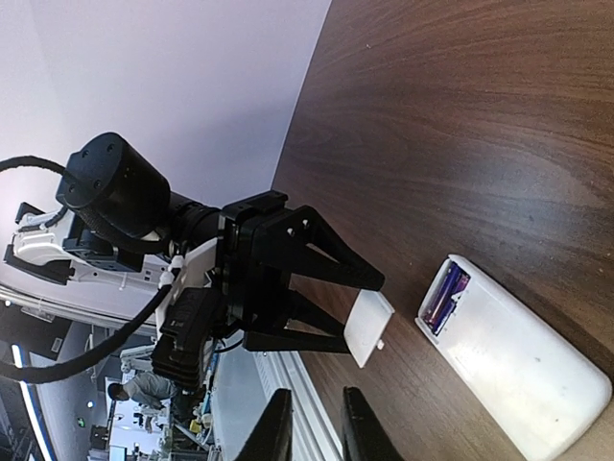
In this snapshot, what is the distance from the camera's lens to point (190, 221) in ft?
0.736

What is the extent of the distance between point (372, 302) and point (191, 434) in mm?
3709

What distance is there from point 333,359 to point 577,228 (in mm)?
264

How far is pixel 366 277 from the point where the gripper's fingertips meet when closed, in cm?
10.6

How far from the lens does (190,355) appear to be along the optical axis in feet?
0.428

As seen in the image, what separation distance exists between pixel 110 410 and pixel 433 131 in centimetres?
454.1

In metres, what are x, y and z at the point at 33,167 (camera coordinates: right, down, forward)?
(-0.647, -0.141, 0.554)

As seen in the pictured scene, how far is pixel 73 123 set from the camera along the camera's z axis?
562 mm

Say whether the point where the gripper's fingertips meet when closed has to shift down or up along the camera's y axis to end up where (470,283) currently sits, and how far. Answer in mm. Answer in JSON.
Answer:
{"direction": "up", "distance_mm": 23}

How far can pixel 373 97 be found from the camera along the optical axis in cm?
35.3

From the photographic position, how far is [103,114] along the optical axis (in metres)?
0.581

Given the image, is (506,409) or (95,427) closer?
(506,409)

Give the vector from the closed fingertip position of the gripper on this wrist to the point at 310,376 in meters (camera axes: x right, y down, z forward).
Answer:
(-0.003, 0.120, 0.267)

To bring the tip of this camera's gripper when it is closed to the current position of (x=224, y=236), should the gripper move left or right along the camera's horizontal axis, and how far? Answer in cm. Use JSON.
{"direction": "left", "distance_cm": 5.5}

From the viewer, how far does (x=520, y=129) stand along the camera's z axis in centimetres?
16.9

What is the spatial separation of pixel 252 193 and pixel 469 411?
65.8 cm

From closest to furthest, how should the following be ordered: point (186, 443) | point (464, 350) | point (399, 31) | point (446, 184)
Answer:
point (464, 350)
point (446, 184)
point (399, 31)
point (186, 443)

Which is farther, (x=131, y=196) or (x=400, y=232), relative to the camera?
(x=400, y=232)

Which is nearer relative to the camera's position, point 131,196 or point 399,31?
point 131,196

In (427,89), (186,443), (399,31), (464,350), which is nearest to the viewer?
(464,350)

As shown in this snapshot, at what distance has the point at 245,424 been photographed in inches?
21.22

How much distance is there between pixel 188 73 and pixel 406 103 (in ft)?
1.731

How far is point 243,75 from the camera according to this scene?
2.137 feet

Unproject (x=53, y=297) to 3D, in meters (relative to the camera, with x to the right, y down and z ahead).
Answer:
(-0.678, 0.180, 0.655)

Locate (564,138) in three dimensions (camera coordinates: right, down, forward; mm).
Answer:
(141, -50, 139)

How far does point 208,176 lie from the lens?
2.298 ft

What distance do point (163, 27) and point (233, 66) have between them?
18.9cm
